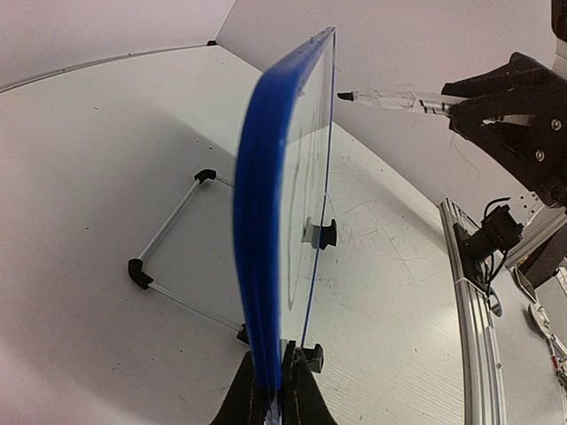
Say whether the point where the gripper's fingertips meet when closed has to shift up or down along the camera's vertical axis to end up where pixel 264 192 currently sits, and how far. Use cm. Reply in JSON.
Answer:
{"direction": "up", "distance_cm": 5.4}

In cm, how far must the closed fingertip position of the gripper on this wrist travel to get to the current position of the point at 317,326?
19.4

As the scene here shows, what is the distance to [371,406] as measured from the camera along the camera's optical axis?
23.3 centimetres

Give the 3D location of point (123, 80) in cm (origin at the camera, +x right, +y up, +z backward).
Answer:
(-22.7, 18.9, -38.3)

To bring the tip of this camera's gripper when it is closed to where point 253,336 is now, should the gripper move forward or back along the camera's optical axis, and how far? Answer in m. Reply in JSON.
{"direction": "back", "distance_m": 0.038}

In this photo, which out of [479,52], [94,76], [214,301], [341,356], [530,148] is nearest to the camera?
[530,148]

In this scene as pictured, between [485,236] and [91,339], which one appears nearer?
[91,339]

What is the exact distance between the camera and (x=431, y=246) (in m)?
0.522

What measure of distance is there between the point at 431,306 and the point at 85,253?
0.437 meters

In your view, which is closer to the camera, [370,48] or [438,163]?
[370,48]

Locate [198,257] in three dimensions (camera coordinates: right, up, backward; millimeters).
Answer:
(-69, -45, -261)

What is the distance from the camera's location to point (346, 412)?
8.65 inches

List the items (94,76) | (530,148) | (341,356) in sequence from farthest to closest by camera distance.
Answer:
(94,76)
(341,356)
(530,148)

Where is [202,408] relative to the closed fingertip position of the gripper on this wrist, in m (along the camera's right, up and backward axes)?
(-0.051, -0.088, -0.079)

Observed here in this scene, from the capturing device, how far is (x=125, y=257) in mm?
222

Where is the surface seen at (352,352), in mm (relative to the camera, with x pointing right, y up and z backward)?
(76, -145, -270)

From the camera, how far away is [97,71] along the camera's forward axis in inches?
14.31

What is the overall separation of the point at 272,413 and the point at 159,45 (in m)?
0.652

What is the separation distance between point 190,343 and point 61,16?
0.437 metres

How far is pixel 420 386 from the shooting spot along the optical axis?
27.6 centimetres

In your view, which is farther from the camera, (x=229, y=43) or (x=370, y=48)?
(x=229, y=43)

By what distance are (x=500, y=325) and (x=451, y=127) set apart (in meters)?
0.590

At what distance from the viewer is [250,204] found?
4.1 centimetres

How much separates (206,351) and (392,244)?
1.120 ft

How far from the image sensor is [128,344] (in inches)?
7.02

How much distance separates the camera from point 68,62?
35.4 cm

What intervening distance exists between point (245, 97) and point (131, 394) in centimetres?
50.6
